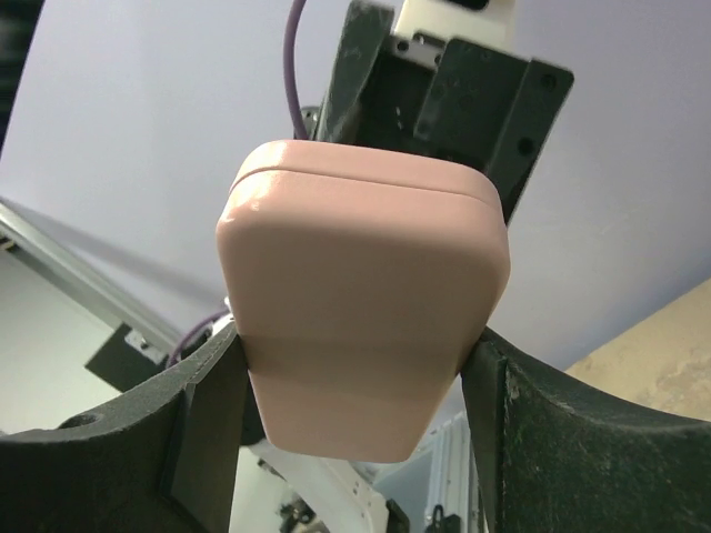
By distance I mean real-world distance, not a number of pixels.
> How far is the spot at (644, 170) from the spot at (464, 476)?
~50.2 cm
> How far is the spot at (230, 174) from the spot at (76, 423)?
~64.3 cm
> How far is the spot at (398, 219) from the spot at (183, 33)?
~63.0 cm
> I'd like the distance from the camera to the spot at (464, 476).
Roughly 67.4 cm.
